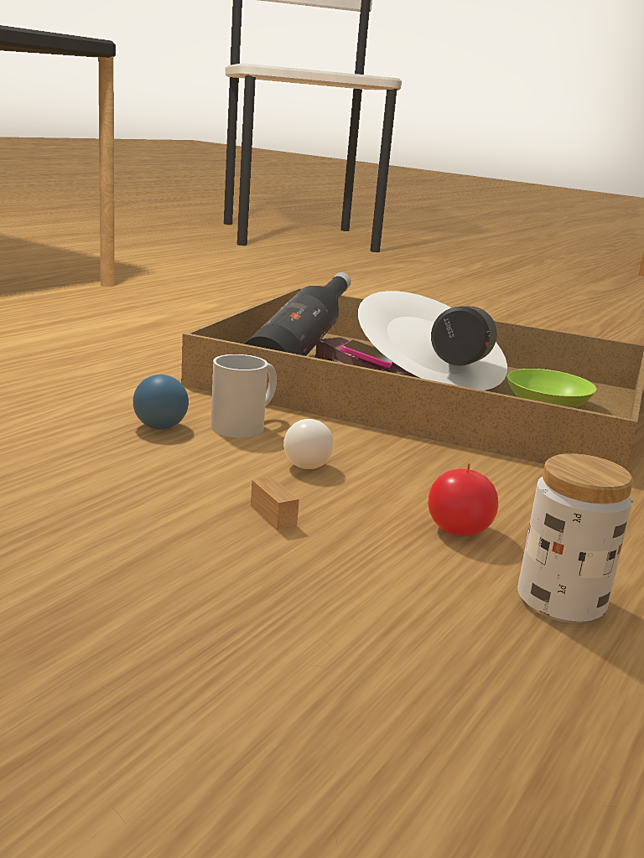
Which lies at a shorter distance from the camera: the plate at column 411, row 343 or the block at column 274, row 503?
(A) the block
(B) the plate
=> A
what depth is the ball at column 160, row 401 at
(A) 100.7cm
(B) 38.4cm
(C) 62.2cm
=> A
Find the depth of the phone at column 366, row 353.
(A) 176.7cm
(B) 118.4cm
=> B
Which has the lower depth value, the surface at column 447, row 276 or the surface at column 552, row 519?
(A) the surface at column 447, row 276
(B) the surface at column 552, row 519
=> B
